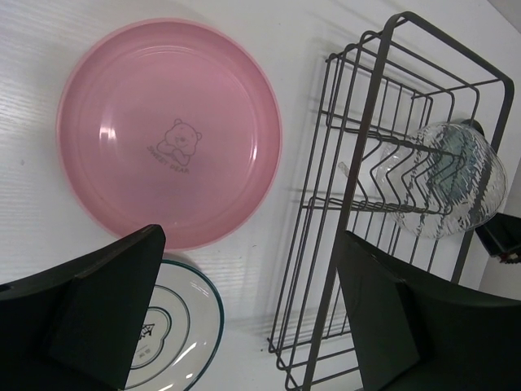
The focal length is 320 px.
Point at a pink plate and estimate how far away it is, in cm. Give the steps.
Pixel: (168, 122)
Edge pixels: (60, 103), (278, 161)
Size in pixels = sqrt((278 - 60)^2 + (161 - 103)^2) = 226 px
True size ≈ 20.0 cm
Depth = focal length * true size / size in pixels = 320 * 20.0 / 226 = 28.3 cm
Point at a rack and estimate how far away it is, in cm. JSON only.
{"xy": [393, 83], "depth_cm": 43.8}
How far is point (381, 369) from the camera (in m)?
0.093
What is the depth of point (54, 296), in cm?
7.3
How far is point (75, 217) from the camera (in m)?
0.268
